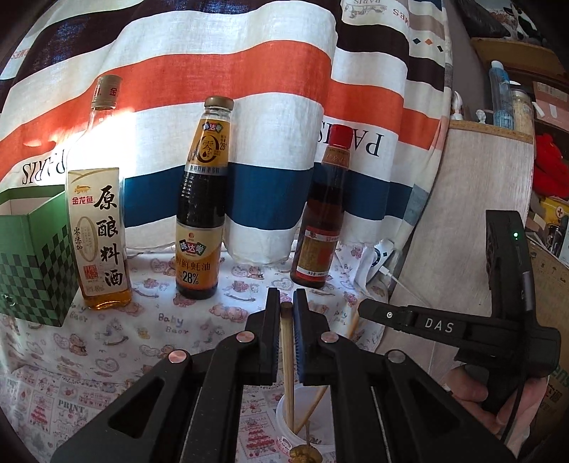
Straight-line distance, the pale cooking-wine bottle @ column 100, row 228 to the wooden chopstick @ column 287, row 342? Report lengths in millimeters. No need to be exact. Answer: Best guess: 200 mm.
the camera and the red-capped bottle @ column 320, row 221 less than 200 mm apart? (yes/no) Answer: no
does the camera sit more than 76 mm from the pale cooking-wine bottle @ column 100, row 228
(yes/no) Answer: yes
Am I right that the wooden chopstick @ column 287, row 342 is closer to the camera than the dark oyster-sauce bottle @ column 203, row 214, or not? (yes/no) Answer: yes
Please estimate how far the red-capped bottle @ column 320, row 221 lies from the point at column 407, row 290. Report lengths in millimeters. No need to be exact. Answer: Estimated: 215 mm.
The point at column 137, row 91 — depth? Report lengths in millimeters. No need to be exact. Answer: The camera is 157 mm from the point at column 137, row 91.
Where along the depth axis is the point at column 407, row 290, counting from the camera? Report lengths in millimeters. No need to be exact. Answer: Roughly 348 mm.
